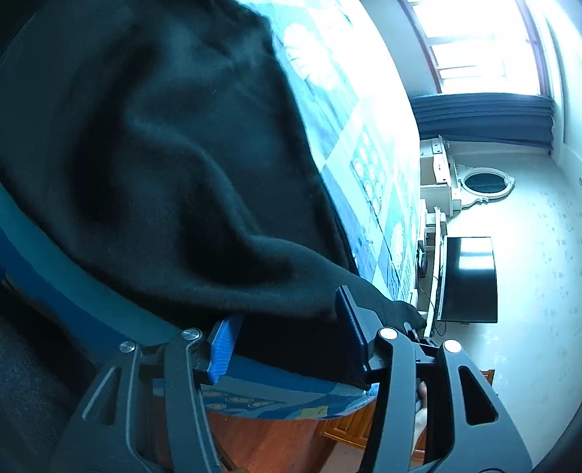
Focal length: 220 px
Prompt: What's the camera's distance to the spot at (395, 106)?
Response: 28.5 in

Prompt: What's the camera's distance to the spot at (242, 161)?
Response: 5.8 in

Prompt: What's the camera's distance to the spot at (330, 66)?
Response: 11.5 in

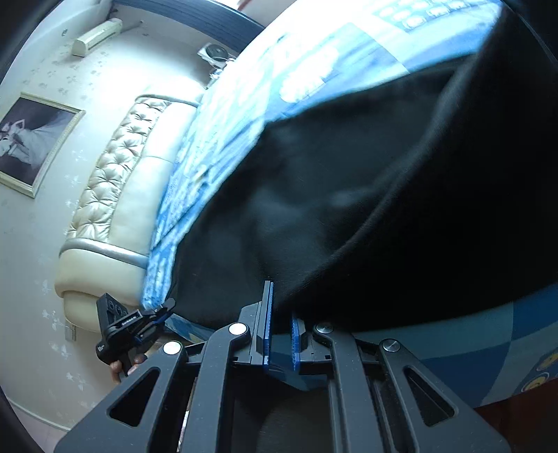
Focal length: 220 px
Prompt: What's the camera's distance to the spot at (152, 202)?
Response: 40.5 in

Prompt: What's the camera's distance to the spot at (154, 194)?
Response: 41.1 in

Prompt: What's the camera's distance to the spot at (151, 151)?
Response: 43.1 in

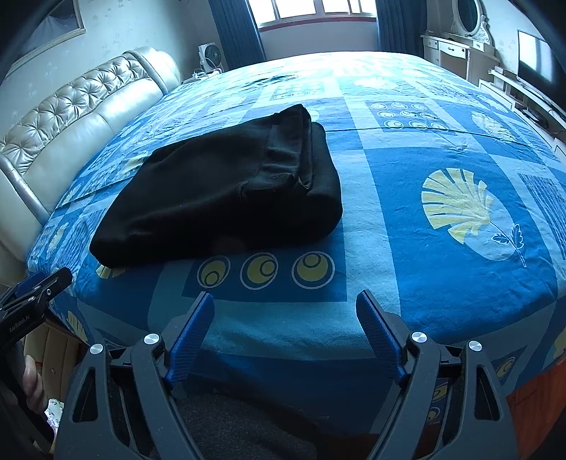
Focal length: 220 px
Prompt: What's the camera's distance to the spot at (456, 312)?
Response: 4.8 in

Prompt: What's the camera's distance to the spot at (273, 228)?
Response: 7.2 in

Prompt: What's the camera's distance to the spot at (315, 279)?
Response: 6.7 in

